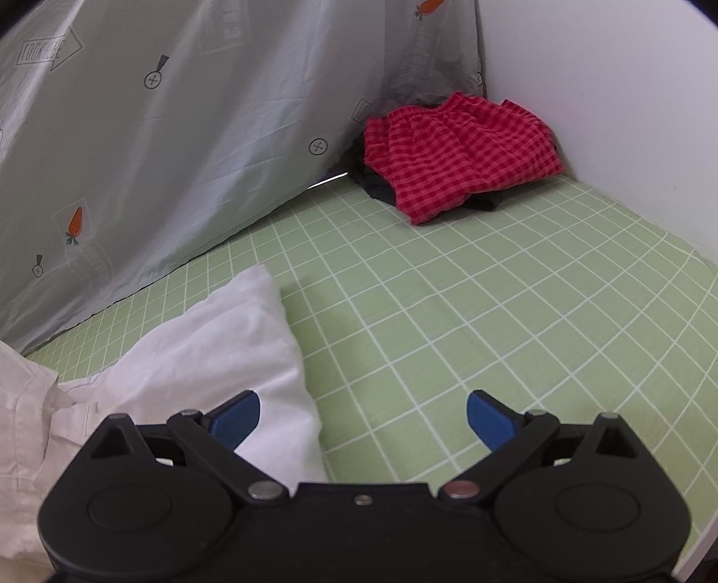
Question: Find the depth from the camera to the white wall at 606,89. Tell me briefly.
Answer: It's 27.0 cm away.

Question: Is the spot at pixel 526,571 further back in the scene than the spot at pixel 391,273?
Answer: No.

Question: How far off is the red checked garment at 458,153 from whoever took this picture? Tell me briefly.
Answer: Estimated at 37.3 cm.

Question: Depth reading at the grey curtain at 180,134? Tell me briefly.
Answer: I'd say 37.2 cm.

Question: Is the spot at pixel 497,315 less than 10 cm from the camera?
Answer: No.

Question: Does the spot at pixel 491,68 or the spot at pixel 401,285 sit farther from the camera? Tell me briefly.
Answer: The farther one is the spot at pixel 491,68.

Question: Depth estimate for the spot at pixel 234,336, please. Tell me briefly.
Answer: Estimated at 23.9 cm.

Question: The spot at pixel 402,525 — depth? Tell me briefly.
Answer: I'd say 4.7 cm.

